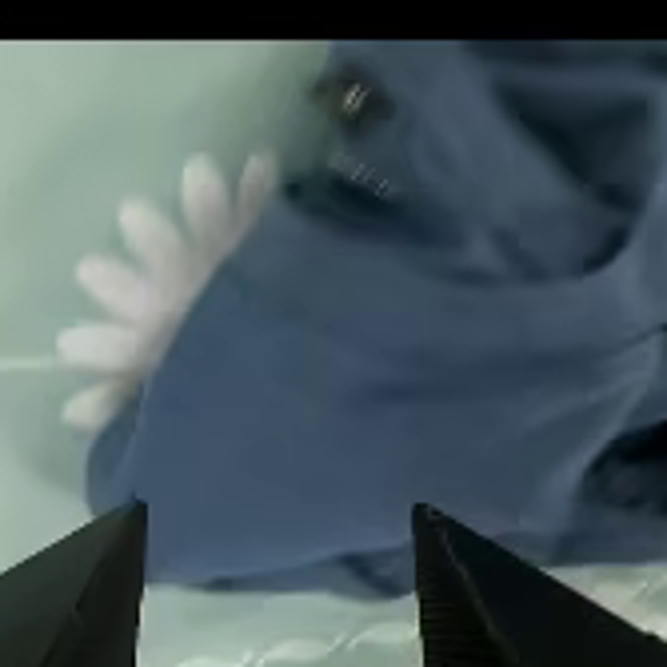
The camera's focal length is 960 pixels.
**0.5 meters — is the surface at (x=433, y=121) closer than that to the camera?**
Yes

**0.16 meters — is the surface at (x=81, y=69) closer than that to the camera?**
No

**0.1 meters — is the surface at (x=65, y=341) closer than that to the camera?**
No

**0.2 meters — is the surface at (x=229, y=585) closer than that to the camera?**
No

